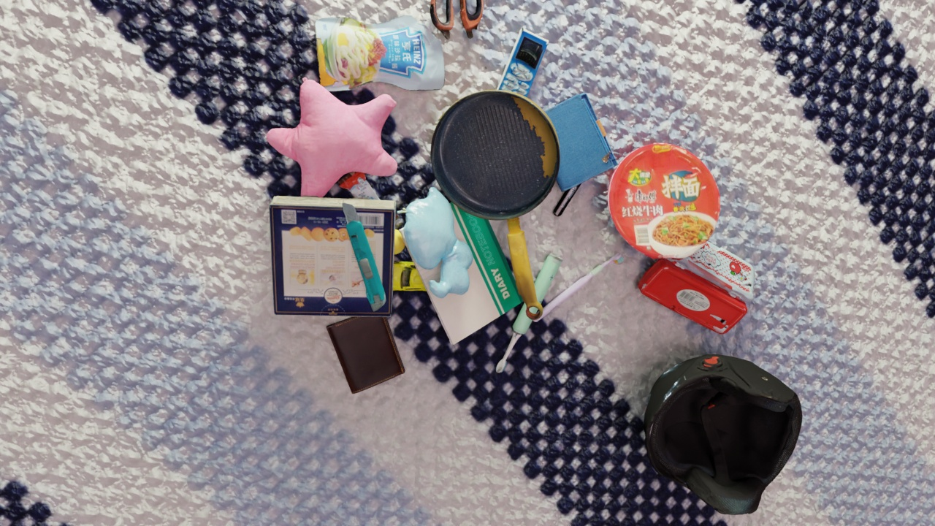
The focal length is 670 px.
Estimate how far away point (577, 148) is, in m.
1.070
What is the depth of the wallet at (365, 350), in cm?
109.1
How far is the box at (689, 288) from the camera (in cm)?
117.8
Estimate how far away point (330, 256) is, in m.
0.990
